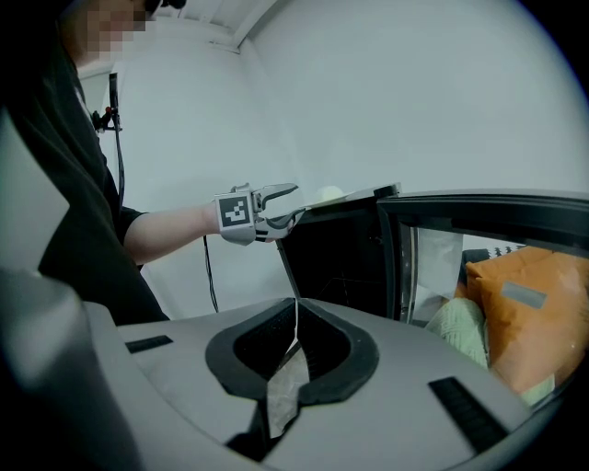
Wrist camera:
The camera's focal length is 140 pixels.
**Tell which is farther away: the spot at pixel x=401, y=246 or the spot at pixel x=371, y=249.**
The spot at pixel x=371, y=249.

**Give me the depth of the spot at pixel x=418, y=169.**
0.495m.

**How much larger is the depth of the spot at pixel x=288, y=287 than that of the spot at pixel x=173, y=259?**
0.405m.

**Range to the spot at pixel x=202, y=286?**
0.573m.

